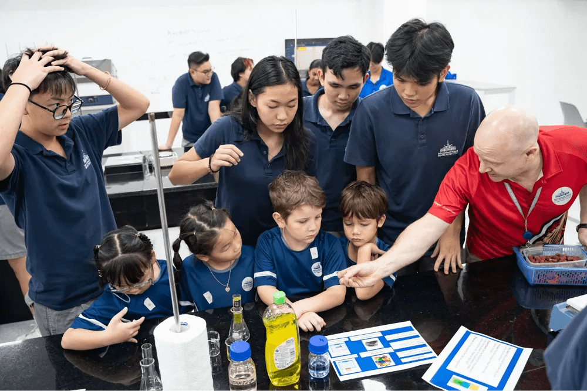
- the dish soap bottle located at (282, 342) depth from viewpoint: 1.43 meters
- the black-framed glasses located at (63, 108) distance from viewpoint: 1.78 meters
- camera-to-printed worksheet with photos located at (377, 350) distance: 1.58 meters
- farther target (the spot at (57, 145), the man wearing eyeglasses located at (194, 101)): the man wearing eyeglasses located at (194, 101)
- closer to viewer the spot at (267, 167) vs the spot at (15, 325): the spot at (267, 167)
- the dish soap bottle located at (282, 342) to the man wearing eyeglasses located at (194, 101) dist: 3.38 meters
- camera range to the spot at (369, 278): 1.80 meters
